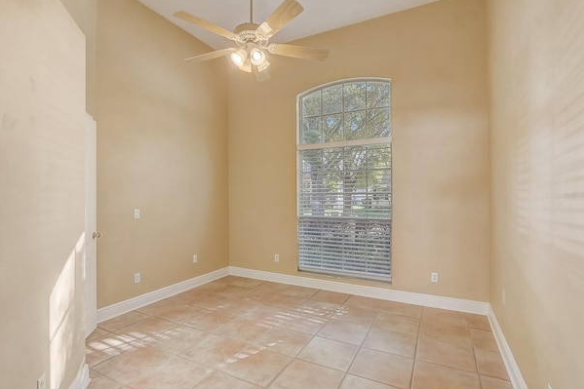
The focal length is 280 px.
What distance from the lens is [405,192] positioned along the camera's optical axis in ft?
12.0

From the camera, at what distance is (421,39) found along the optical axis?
11.8ft

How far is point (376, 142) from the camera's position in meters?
3.83

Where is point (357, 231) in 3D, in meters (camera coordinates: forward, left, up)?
(3.99, -0.92, -0.52)

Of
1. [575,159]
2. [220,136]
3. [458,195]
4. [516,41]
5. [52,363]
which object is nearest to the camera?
[575,159]

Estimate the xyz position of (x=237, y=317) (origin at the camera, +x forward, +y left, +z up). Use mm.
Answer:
(3202, 623, -1401)

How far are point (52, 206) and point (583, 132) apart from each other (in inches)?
103

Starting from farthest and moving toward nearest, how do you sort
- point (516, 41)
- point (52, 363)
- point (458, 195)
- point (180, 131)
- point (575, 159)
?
point (180, 131), point (458, 195), point (516, 41), point (52, 363), point (575, 159)

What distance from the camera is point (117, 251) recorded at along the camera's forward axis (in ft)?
10.6

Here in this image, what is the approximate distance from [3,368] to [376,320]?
3008 mm

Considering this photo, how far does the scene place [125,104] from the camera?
332 centimetres

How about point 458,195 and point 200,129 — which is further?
point 200,129

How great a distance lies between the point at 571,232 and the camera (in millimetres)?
1259

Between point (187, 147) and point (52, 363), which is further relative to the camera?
point (187, 147)

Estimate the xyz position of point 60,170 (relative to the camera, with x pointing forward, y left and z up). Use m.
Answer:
(1.70, 1.42, 0.15)

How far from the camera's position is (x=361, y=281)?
3.93m

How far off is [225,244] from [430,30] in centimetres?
429

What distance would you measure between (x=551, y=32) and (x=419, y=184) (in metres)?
2.22

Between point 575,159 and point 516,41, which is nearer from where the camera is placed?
point 575,159

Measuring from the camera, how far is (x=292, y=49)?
8.12ft

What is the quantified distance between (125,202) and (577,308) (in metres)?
3.83

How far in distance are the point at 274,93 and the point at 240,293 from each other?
10.2 feet

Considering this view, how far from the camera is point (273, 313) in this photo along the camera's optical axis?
10.9 feet
